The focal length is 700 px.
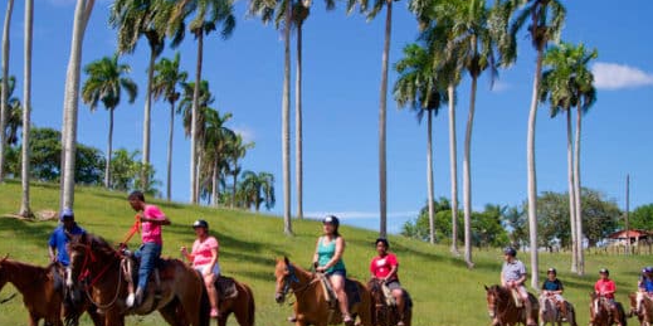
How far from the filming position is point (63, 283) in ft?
39.2

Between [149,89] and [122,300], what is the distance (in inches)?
1708

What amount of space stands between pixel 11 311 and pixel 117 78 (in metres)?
49.2

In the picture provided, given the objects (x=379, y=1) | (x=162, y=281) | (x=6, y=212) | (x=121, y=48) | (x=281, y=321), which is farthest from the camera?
(x=121, y=48)

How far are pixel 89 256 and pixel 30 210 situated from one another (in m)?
26.2

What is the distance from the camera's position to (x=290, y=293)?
12.6 metres

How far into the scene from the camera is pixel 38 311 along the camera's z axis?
12502 millimetres

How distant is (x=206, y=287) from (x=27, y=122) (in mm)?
26748

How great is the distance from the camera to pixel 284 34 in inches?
1633

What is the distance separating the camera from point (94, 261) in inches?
440

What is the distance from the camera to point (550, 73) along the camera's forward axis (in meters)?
51.6

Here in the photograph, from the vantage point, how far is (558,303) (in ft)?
69.4

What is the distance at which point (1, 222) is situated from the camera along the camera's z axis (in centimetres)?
3226

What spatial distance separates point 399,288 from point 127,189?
65864 mm

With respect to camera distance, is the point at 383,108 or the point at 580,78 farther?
the point at 580,78

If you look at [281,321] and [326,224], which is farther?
[281,321]

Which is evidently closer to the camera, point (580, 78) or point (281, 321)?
point (281, 321)

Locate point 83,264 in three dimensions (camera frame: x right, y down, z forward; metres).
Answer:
(-3.87, 1.62, 10.94)

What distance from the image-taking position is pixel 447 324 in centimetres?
2356

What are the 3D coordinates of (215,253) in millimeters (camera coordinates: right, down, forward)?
(-2128, 1741, 13253)

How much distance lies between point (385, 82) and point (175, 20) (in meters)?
14.1

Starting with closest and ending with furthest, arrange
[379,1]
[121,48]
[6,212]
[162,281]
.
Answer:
[162,281] → [6,212] → [379,1] → [121,48]

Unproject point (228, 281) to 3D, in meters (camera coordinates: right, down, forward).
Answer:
(-1.94, 2.33, 13.59)
